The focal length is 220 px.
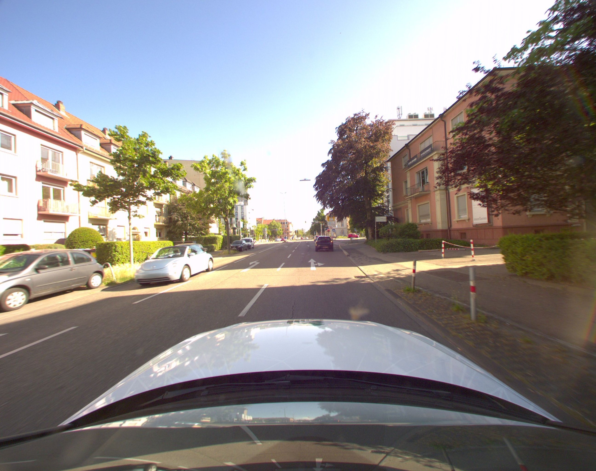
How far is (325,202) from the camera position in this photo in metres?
28.6

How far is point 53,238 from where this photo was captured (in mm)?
18149

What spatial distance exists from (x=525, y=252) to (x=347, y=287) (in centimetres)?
464

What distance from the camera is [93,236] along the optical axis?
18.7 m

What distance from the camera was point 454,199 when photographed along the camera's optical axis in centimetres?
1881

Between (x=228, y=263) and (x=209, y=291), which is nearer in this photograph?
(x=209, y=291)

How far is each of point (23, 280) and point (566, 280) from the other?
45.2ft

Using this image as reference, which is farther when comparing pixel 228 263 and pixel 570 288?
pixel 228 263

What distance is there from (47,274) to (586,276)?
1363cm

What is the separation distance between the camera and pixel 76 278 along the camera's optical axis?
24.7 ft

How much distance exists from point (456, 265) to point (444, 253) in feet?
16.8

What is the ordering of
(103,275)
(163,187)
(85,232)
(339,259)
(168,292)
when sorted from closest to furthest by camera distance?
(168,292) → (103,275) → (163,187) → (339,259) → (85,232)

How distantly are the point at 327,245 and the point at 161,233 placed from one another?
25.5 meters

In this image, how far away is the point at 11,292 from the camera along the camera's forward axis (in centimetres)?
576

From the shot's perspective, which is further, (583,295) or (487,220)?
(487,220)

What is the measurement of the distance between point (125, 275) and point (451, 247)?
19327 mm

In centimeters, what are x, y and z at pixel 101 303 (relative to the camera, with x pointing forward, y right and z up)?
(621, -560, -190)

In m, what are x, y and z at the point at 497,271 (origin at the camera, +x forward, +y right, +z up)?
(7.24, 6.33, -1.18)

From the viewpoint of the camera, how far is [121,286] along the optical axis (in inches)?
352

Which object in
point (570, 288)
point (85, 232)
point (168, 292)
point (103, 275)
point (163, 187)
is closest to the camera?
point (570, 288)

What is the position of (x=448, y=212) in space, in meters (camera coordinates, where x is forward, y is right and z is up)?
(19.69, 12.95, 1.93)

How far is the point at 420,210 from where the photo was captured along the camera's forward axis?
23379 millimetres

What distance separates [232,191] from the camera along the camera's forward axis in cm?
2551
